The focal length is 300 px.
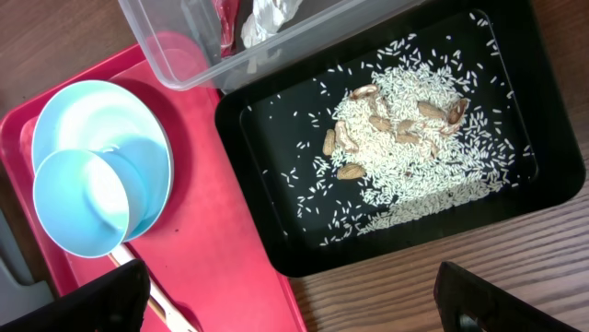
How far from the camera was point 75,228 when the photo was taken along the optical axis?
34.2 cm

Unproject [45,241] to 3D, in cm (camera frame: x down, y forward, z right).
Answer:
(9.6, 37.6, -31.3)

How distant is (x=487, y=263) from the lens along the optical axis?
0.942 feet

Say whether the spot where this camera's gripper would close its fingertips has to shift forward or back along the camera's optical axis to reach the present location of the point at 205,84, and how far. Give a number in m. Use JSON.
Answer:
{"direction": "forward", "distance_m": 0.137}

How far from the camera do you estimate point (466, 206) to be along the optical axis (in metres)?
0.280

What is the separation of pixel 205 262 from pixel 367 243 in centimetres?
18.6

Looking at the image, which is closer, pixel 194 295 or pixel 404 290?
pixel 404 290

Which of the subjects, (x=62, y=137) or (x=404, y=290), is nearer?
(x=404, y=290)

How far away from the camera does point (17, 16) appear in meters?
0.357

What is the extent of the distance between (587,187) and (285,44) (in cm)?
29.0

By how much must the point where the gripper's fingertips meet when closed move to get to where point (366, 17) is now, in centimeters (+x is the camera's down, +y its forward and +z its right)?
(-14.5, 12.7, 5.6)

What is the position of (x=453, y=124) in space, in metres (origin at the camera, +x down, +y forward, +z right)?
(-0.037, 0.269, 0.146)

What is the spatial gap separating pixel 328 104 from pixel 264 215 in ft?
0.419

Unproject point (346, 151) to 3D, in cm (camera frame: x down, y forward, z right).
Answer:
(-1.3, 29.3, 5.4)

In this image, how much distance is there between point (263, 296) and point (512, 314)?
307 mm

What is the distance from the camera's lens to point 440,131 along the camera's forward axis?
274 millimetres

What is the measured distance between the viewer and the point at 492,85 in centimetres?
26.3

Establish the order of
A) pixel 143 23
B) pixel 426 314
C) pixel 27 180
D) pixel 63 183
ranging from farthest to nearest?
pixel 27 180
pixel 63 183
pixel 426 314
pixel 143 23

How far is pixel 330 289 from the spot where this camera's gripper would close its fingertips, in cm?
25.2

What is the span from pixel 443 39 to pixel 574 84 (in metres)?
0.115

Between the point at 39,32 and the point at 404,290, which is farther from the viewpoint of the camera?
the point at 39,32

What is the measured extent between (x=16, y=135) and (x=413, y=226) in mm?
483

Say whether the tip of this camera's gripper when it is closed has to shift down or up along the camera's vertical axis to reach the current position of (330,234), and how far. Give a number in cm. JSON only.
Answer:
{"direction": "down", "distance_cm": 3.8}

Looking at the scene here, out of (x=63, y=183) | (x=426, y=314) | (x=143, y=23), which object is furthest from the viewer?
(x=63, y=183)

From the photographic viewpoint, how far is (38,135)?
34.4 centimetres

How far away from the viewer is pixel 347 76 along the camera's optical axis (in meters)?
0.288

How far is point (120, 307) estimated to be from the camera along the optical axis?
0.261 ft
